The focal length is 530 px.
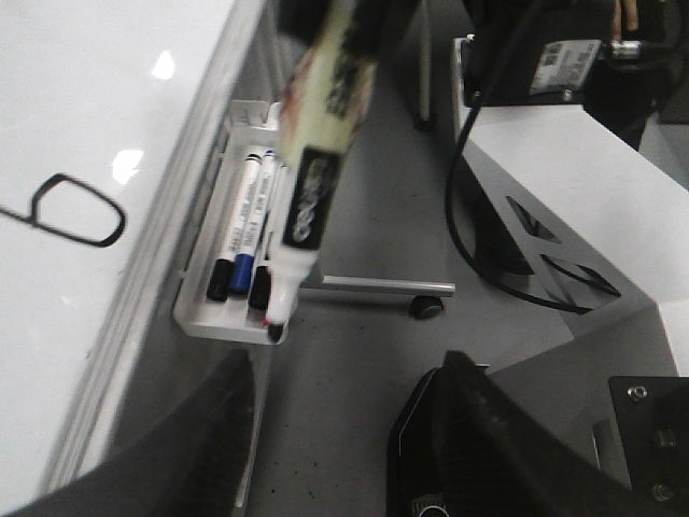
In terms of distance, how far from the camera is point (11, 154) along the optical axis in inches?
8.65

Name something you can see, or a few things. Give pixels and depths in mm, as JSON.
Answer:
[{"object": "pen tray", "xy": [216, 324], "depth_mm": 408}]

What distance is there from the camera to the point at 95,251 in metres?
0.229

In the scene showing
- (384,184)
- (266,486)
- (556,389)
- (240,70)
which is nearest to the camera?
(240,70)

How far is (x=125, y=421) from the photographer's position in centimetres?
21.8

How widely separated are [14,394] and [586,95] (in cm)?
45.1

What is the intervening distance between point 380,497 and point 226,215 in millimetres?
775

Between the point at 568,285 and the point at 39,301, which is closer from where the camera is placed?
the point at 39,301

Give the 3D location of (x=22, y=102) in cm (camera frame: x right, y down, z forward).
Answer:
(-13.8, -5.7, 23.0)

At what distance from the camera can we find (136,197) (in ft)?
0.826

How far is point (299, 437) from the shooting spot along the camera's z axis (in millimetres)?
1095

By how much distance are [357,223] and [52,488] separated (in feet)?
3.925

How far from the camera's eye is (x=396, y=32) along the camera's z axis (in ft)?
0.468

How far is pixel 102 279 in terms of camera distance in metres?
0.226

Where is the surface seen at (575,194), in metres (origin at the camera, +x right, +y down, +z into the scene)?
(0.190, -0.035, 0.442)

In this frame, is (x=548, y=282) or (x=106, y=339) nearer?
(x=106, y=339)

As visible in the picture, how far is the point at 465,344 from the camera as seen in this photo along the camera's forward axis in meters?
1.186

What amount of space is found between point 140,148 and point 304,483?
94.4cm
